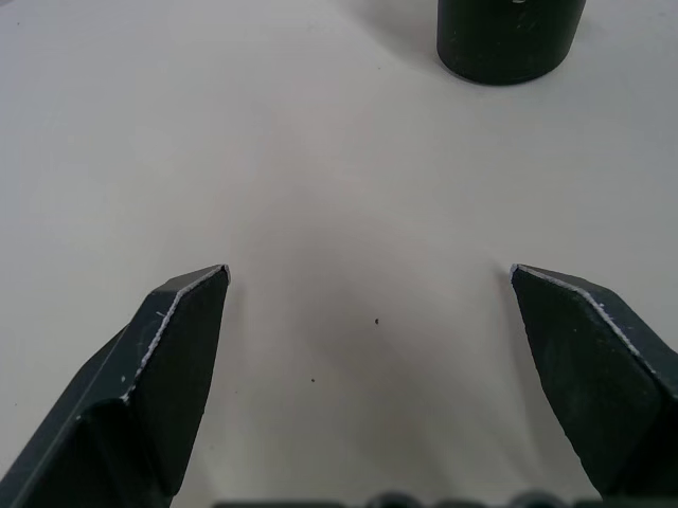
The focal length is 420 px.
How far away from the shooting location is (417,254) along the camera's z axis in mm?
115

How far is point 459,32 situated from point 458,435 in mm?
121

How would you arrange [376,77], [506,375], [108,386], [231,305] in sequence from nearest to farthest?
[108,386] < [506,375] < [231,305] < [376,77]

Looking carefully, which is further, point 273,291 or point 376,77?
point 376,77

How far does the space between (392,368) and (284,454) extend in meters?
0.032

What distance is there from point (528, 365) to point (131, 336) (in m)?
0.085

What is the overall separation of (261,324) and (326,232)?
3.2 cm

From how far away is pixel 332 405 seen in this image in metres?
0.099

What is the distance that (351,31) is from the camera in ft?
0.542

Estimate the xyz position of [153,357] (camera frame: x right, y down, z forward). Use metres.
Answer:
(-0.028, 0.016, 0.063)

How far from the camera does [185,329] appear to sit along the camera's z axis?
0.074 meters

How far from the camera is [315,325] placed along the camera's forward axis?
11.0cm

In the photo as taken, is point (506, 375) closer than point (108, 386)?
No

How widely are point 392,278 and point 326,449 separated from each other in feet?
0.149

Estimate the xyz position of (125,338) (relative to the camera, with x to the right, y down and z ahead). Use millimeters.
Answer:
(-33, 14, 65)

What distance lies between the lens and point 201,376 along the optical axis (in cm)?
8.0

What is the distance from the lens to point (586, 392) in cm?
7.0

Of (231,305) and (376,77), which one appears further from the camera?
(376,77)

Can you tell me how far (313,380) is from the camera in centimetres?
10.3

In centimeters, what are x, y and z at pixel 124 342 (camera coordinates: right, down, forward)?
(-3.3, 1.4, 6.5)

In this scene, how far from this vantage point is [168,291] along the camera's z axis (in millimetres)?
74

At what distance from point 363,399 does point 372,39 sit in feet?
0.435

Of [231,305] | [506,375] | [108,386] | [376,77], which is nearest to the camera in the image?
[108,386]
